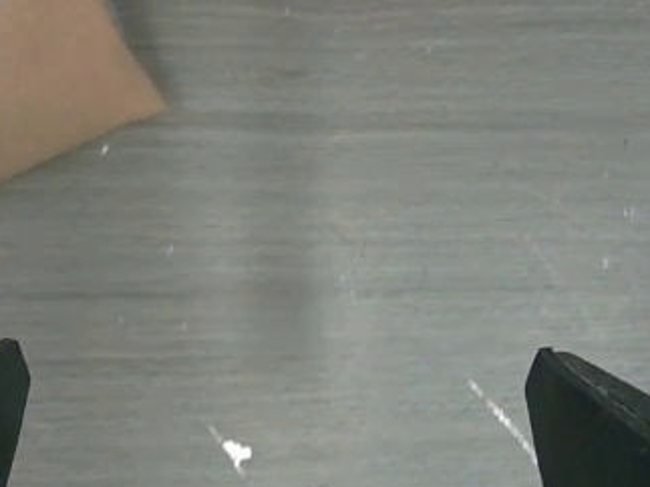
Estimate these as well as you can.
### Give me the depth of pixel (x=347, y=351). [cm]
34.3cm

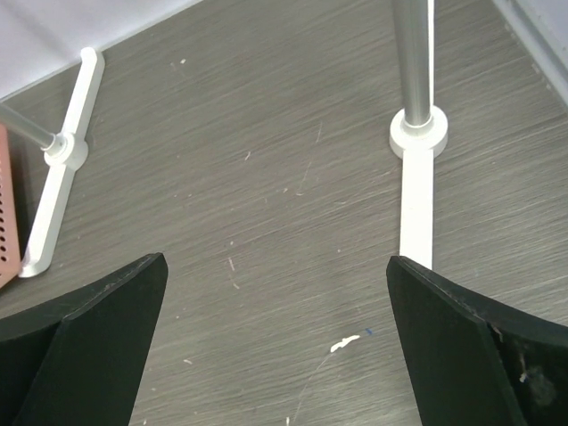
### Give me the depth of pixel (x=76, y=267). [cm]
50.3cm

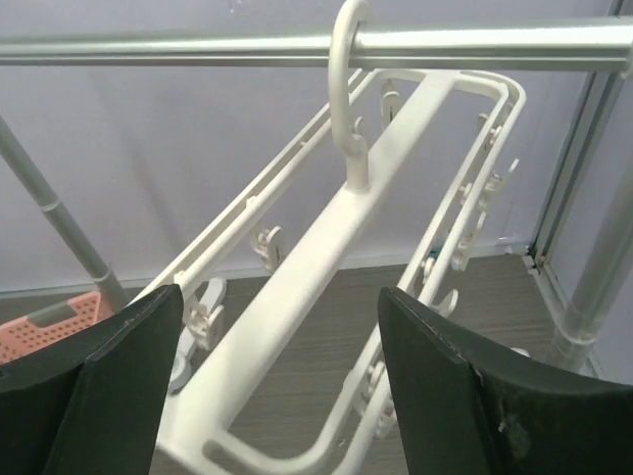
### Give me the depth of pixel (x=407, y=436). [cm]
11.8cm

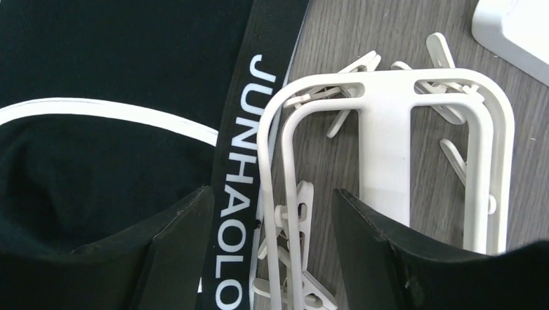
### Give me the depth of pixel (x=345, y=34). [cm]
18.0cm

